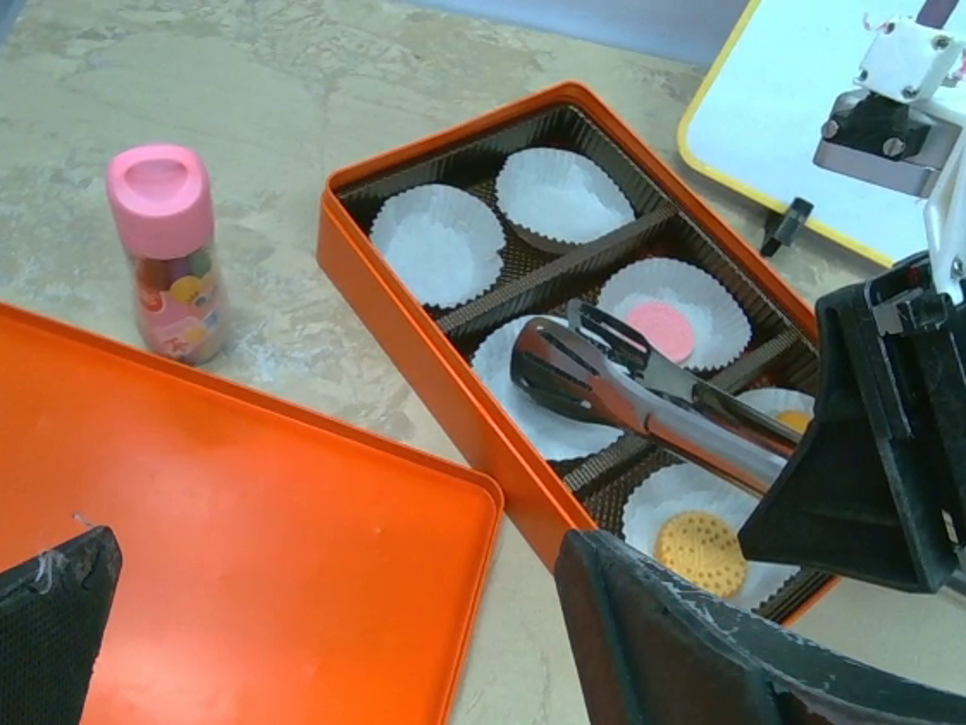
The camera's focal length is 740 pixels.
When shrinking the frame from the right edge only, which survives the crop longest, the pink-capped bottle near <161, 205> or the round orange cookie near <699, 550>?
A. the round orange cookie
B. the pink-capped bottle
B
Which way must the camera pan, left or right, for the pink cookie near <674, 334> to arrive at the middle of the frame?
A. left
B. right
B
To get the orange lid near <19, 431> sliding away from the pink cookie near <674, 334>, which side of it do I hit, left or right, camera view?
A. right
B. left
A
Should a person facing the camera turn left to look at the round orange cookie near <699, 550>?
A. yes
B. no
A
Using the usual image convention with the origin at the top-left corner, which has a smaller row index: the round orange cookie near <699, 550> or the orange lid near <19, 431>?
A. the round orange cookie
B. the orange lid
B
If the items were numbered upward starting from the bottom of the picture, which of the pink-capped bottle near <161, 205> or the orange lid near <19, 431> gets the larger number?
A. the pink-capped bottle
B. the orange lid
A
